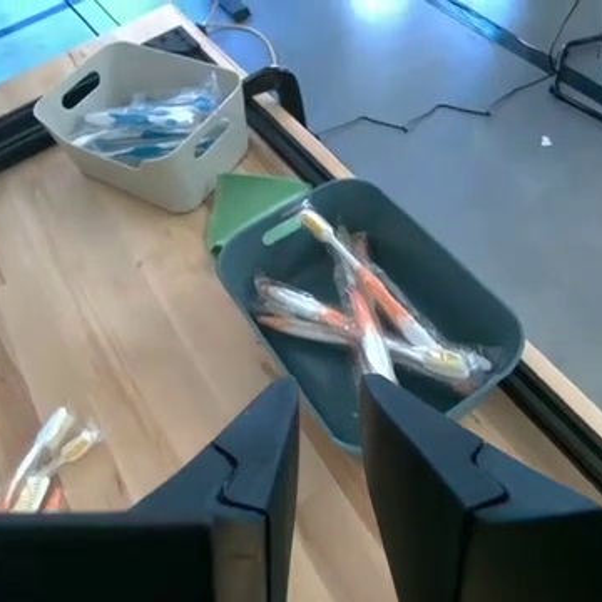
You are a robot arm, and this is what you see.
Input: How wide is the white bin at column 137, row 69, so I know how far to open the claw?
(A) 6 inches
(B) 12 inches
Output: A
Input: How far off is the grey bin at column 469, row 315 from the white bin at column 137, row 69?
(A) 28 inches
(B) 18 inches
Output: B
